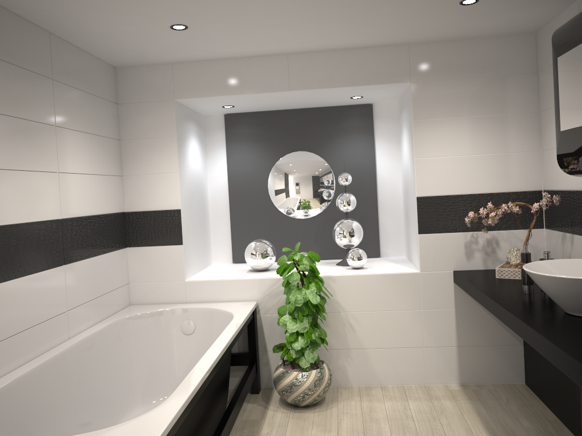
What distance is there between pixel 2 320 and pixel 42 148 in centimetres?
98

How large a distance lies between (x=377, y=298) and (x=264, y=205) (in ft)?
4.71

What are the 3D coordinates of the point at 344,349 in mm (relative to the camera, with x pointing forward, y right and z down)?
(3791, 400, 1119)

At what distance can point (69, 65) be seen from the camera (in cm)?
322

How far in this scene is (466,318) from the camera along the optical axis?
3696 millimetres

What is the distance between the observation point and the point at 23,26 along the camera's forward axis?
9.04ft

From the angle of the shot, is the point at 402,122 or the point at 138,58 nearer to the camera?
the point at 138,58

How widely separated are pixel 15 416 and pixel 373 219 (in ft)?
10.2

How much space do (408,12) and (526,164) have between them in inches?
56.9

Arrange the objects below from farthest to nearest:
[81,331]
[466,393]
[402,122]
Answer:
[402,122] > [466,393] > [81,331]

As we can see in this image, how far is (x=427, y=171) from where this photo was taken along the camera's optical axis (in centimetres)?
370

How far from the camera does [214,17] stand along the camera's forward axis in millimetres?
2930

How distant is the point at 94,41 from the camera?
3233 mm

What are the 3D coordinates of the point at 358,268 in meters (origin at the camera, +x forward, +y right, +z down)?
(3.99, 0.54, 0.53)

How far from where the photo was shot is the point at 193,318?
3.73 m

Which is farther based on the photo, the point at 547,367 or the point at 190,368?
the point at 190,368

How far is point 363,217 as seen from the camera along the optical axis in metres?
4.56

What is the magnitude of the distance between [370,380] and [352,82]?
87.8 inches

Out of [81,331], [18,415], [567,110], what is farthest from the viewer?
[81,331]

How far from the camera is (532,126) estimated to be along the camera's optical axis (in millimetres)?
3619

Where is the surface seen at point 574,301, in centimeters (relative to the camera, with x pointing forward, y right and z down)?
(226, 127, 45)

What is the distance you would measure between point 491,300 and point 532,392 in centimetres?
124

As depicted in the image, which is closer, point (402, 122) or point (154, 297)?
point (154, 297)
